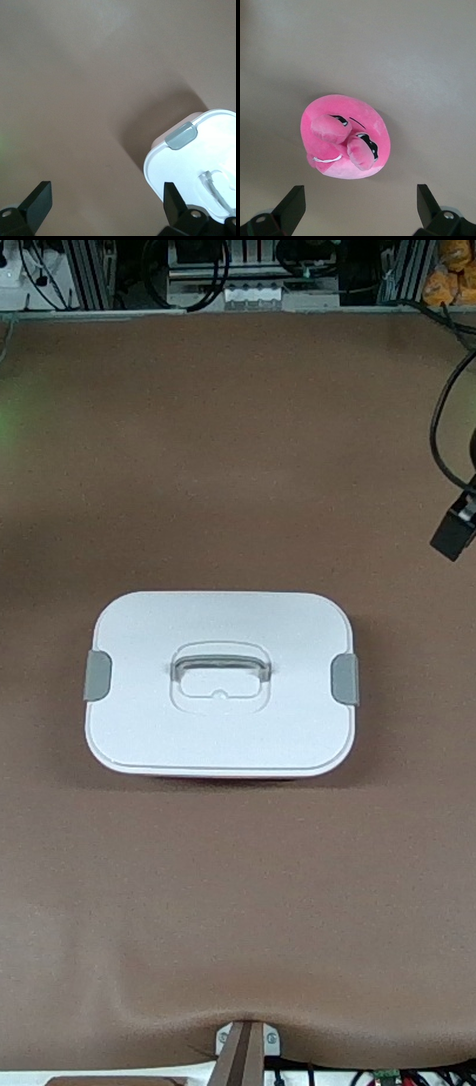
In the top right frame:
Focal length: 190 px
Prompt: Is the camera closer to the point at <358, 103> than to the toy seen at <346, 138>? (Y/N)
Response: N

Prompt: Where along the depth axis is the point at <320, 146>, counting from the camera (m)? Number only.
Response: 0.316

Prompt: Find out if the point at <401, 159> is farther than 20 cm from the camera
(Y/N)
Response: Y

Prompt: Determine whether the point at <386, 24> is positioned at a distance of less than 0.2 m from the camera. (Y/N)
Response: N

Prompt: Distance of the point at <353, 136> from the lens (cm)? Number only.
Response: 27.9

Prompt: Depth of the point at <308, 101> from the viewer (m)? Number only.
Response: 0.451

